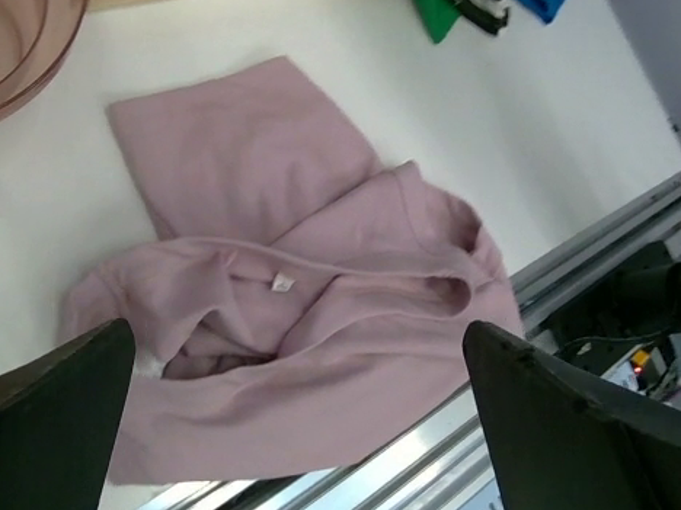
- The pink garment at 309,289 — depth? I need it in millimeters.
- ~382 millimeters.
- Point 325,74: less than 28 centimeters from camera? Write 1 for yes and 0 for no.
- 0
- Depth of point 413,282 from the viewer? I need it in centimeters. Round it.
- ~41 centimeters.
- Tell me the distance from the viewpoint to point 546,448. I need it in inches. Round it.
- ~4 inches.
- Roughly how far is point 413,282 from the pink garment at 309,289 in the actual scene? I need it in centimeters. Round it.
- ~8 centimeters.
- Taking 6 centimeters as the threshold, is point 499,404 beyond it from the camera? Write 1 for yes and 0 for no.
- 1
